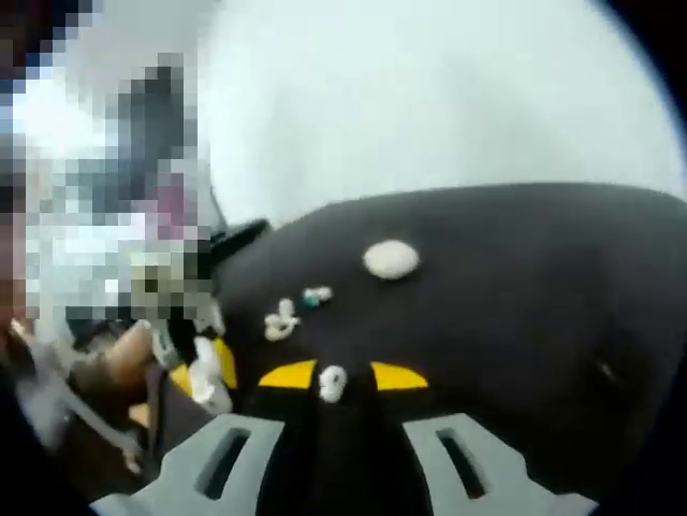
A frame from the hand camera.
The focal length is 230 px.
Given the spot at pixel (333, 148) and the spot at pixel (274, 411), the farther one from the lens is the spot at pixel (333, 148).
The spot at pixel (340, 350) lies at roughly 16.6 cm from the camera.
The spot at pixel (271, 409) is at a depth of 6.2 cm.
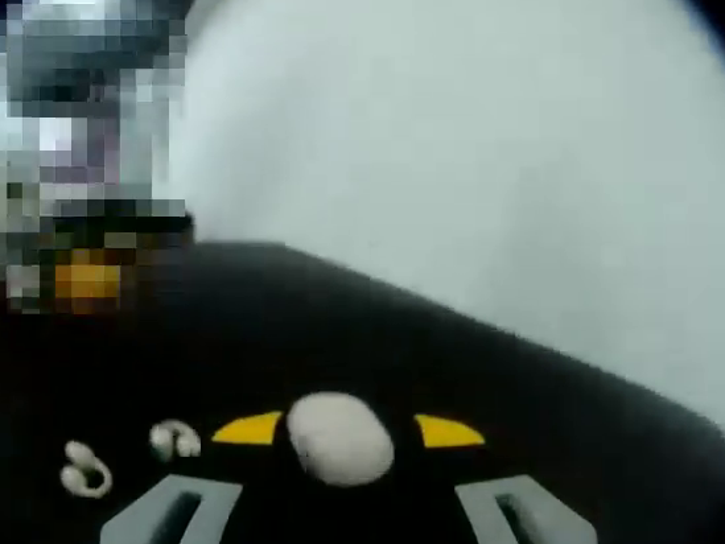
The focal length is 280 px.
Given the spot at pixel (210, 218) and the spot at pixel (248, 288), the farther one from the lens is the spot at pixel (210, 218).
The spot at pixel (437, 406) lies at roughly 19.3 cm from the camera.
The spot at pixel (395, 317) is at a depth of 36.8 cm.
